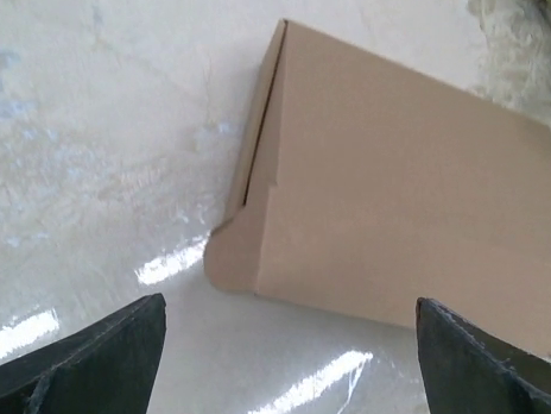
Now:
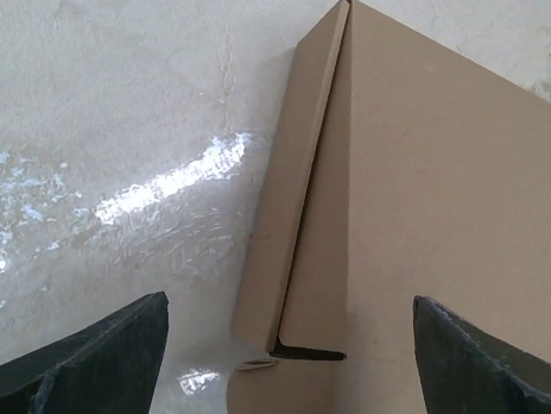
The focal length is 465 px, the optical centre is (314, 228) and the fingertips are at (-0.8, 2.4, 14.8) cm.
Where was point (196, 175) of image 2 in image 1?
[187, 151]
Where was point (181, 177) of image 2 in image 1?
[176, 153]
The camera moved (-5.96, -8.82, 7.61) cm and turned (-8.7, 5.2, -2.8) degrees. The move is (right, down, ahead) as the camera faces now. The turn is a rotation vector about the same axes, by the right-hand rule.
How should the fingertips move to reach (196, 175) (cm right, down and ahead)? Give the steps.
Same point in image 1: (187, 151)
Lens distortion: small
With the camera's turn undone = (187, 151) rotated by (8.7, -5.2, 2.8) degrees = (140, 65)
Shift in y = 65 - 175 = -110 px
Pixels from centre = 65 - 228 = -163 px
Depth = (focal length · move down - pixels from centre · move ahead) / shift = (465 · (-8.82) - (-163) · 7.61) / (-110) = (-4101.3 - (-1240.43)) / (-110) = -2860.87 / (-110) = 26.0 cm
Right of the camera = (x - centre x) · depth / focal length = (196 - 314) · 26.0 / 465 = -6.6 cm
Down from the camera = (y - centre y) · depth / focal length = (175 - 228) · 26.0 / 465 = -3.0 cm
Offset = (right, down, depth) - fingertips = (-6.6, -3.0, 26.0) - (-0.8, 2.4, 14.8) = (-5.8, -5.4, 11.2) cm
If I closed now, would that point be between the fingertips? no
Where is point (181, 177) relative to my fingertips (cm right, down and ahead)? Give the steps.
Same point in image 1: (176, 153)
Lens distortion: small
With the camera's turn undone = (176, 153) rotated by (8.7, -5.2, 2.8) degrees = (128, 66)
Shift in y = 66 - 177 = -111 px
Pixels from centre = 66 - 228 = -162 px
Depth = (focal length · move down - pixels from centre · move ahead) / shift = (465 · (-8.82) - (-162) · 7.61) / (-111) = (-4101.3 - (-1232.82)) / (-111) = -2868.48 / (-111) = 25.8 cm
Right of the camera = (x - centre x) · depth / focal length = (181 - 314) · 25.8 / 465 = -7.4 cm
Down from the camera = (y - centre y) · depth / focal length = (177 - 228) · 25.8 / 465 = -2.8 cm
Offset = (right, down, depth) - fingertips = (-7.4, -2.8, 25.8) - (-0.8, 2.4, 14.8) = (-6.6, -5.2, 11.0) cm
If I closed now, would that point be between the fingertips? no
